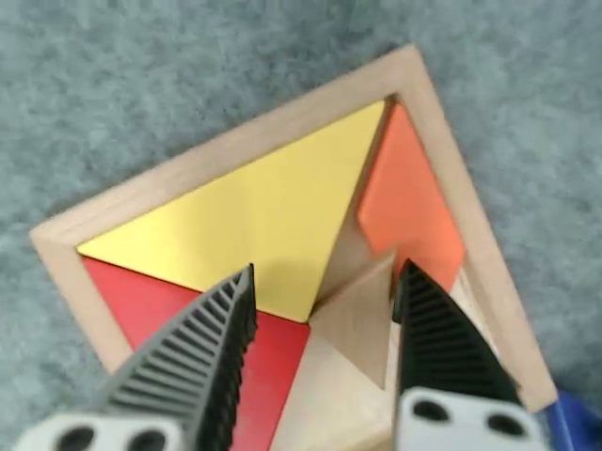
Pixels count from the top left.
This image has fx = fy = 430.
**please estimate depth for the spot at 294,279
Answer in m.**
0.123 m

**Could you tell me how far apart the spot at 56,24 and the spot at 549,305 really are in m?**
0.165 m

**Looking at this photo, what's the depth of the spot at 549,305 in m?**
0.136 m

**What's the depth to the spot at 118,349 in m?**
0.120 m

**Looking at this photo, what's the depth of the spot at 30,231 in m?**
0.116 m

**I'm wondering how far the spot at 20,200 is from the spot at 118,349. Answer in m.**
0.050 m

